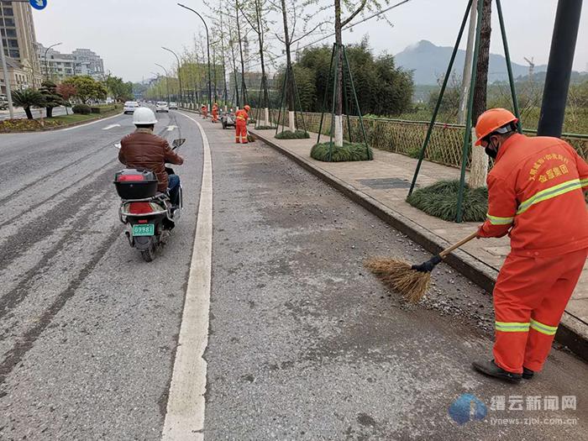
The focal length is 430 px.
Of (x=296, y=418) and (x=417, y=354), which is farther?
(x=417, y=354)

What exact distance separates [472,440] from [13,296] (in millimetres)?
3544

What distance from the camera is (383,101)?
104ft

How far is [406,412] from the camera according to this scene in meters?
2.26

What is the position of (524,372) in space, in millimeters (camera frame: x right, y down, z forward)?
(1388, 915, 2578)

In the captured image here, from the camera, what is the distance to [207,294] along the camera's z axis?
360cm

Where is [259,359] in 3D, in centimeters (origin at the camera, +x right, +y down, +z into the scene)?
(-21, 88, 271)

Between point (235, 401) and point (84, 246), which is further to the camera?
point (84, 246)

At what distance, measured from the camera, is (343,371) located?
102 inches

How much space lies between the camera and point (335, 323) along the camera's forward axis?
316 cm

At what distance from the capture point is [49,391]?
2387 mm

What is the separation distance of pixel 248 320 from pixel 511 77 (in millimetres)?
4307

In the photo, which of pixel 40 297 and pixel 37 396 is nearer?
pixel 37 396

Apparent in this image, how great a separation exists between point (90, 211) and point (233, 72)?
30040mm

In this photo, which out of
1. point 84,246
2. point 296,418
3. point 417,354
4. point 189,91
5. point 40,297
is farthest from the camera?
point 189,91

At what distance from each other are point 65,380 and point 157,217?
2.15m

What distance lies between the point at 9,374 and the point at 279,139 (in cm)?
1505

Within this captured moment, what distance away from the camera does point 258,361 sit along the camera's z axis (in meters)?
2.68

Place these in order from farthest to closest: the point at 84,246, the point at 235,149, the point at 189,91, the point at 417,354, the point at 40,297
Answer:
1. the point at 189,91
2. the point at 235,149
3. the point at 84,246
4. the point at 40,297
5. the point at 417,354

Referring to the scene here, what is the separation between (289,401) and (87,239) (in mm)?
3661

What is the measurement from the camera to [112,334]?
297 cm

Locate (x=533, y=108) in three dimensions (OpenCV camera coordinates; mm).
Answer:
(5864, -2732, 10469)

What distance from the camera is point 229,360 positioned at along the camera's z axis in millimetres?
2682
